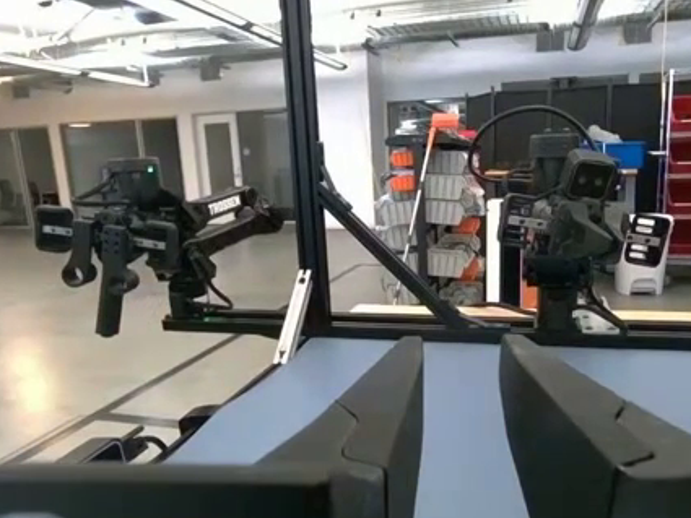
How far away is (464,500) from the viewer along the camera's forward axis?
0.413m

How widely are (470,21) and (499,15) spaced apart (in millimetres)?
277

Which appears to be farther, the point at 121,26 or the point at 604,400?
the point at 121,26

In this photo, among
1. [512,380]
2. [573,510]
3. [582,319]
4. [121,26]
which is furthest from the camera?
[121,26]

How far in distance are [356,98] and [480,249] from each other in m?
2.647

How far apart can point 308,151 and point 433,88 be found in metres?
4.503

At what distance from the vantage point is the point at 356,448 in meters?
0.061

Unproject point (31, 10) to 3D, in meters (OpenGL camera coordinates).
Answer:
(-2.648, 2.122, -4.835)

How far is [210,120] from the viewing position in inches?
205.75

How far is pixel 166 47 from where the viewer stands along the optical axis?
517.7 cm

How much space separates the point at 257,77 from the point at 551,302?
191.64 inches

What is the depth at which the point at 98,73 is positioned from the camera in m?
5.273

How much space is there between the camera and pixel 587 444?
6.1 centimetres

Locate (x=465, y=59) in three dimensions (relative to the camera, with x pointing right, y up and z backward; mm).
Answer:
(1138, 1877, -4848)

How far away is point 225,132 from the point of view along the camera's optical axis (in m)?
5.210

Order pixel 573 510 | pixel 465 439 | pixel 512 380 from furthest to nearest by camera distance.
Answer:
pixel 465 439 > pixel 512 380 > pixel 573 510

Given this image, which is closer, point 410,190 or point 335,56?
point 410,190

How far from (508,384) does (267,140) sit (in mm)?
5243

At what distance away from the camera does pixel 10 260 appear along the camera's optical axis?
18.746 feet

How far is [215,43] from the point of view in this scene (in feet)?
16.844

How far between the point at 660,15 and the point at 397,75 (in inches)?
94.74

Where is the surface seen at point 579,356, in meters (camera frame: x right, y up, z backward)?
(0.314, -0.131, -0.671)

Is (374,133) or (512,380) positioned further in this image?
(374,133)
